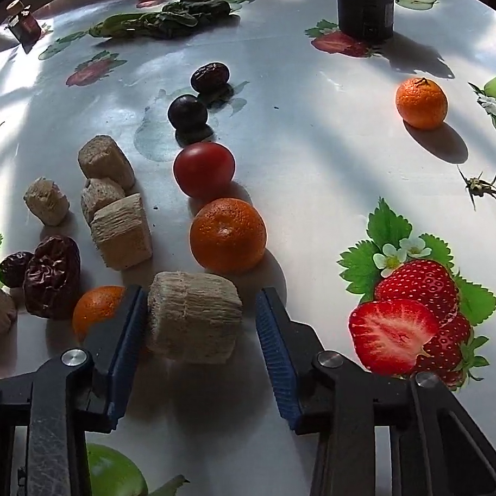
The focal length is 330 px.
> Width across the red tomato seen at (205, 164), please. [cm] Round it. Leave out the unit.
3
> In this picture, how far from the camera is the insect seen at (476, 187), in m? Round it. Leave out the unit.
0.14
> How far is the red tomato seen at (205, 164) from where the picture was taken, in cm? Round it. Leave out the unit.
16
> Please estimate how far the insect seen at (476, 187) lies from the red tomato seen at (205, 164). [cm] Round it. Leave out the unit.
15
